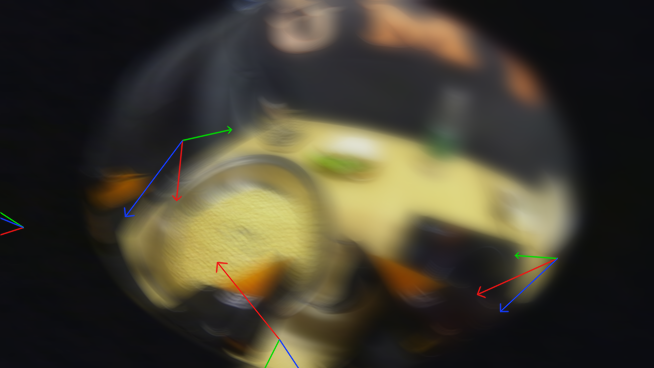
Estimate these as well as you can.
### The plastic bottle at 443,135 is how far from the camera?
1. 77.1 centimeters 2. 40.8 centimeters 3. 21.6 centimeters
3

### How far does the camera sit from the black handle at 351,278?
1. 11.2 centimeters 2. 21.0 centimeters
1

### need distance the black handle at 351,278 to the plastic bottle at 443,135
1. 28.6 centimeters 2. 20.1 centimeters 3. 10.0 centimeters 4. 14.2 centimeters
1

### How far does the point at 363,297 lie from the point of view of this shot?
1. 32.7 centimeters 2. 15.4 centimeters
2

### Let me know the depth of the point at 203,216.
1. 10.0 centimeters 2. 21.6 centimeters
2

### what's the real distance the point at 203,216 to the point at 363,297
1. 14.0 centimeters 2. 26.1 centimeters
2

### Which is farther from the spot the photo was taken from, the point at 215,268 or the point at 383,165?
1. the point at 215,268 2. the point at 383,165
2

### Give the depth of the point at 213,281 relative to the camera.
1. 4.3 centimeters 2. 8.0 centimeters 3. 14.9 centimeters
3

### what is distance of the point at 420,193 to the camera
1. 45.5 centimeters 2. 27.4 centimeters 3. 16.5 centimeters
2

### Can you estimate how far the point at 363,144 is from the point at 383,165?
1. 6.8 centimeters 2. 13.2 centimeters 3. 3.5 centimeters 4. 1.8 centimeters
1

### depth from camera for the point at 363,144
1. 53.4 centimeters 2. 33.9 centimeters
2

